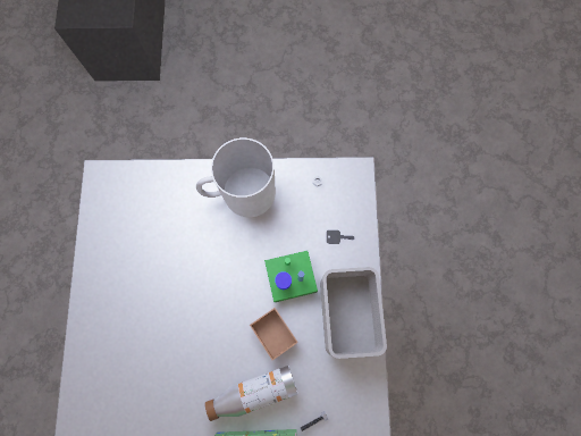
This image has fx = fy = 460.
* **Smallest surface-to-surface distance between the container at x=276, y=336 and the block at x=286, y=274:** 0.9 centimeters
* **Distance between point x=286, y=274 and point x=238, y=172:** 21.5 centimeters
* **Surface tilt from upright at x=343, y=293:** 90°
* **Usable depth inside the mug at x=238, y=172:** 12.0 centimeters
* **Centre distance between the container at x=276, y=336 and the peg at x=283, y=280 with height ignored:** 8.5 centimeters
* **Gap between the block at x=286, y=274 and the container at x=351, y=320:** 0.6 centimeters
